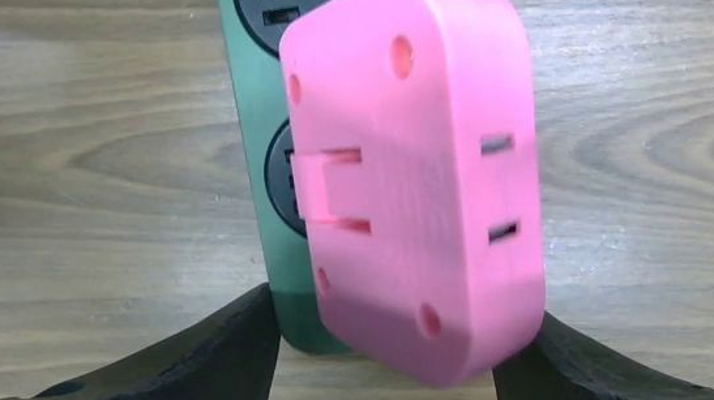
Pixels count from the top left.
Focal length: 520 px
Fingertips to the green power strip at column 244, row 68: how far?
7.1 centimetres from the fingertips.
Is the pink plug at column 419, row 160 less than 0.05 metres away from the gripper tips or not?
no
